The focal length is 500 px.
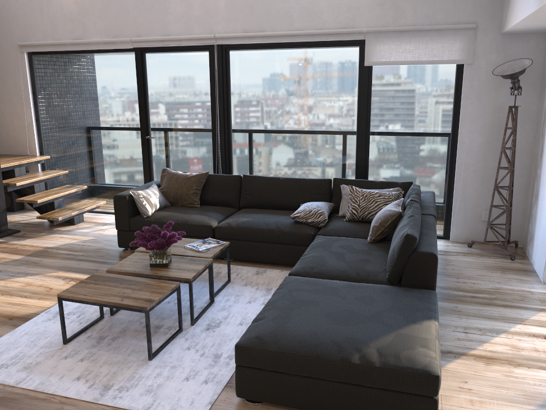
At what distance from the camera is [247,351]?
249cm

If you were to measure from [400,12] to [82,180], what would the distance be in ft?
14.3

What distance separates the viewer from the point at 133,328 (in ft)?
11.1

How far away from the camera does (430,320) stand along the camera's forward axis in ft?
8.95

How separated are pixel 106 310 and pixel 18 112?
13.1ft

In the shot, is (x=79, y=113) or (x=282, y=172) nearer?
(x=282, y=172)

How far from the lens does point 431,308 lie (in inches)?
113

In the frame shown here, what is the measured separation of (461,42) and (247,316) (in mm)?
3308

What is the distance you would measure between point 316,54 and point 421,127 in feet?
4.41

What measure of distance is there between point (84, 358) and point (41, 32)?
4.64m

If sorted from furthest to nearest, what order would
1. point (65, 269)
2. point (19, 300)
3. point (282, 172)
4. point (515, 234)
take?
1. point (282, 172)
2. point (515, 234)
3. point (65, 269)
4. point (19, 300)

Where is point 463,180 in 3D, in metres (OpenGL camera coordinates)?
(1.93, 0.25, -5.06)

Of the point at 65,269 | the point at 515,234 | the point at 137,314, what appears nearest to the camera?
the point at 137,314

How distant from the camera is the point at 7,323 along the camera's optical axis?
349 centimetres

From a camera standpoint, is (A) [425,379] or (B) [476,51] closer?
(A) [425,379]

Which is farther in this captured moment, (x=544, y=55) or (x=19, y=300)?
(x=544, y=55)

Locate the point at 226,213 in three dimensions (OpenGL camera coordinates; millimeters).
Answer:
(-470, -83, -5080)

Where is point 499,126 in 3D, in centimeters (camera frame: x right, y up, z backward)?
(220, 77, -485)

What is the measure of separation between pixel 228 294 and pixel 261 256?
698mm

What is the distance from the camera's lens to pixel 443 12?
4773 mm

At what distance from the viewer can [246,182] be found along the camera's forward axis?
5241 mm

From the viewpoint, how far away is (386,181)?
4.87 m

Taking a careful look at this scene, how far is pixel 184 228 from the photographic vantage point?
472 cm
